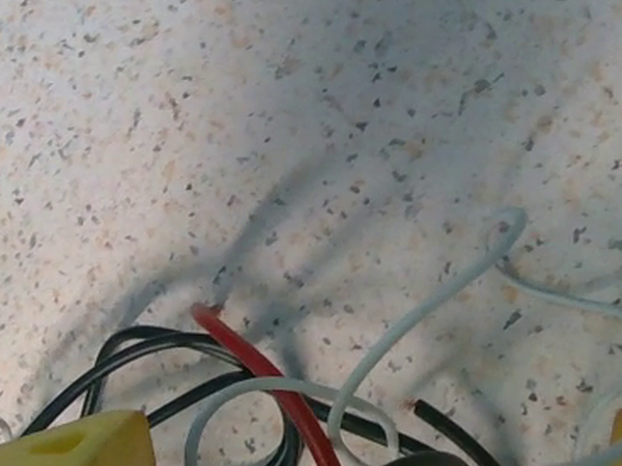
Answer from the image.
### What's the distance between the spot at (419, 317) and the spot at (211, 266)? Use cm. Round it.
Around 6 cm.

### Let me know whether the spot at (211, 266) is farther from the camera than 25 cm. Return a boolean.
False

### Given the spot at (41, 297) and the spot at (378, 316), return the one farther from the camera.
It would be the spot at (41, 297).

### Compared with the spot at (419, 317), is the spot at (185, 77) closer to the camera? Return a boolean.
False

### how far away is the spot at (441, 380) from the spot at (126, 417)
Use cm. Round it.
7 cm

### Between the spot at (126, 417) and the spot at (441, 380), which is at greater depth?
The spot at (441, 380).

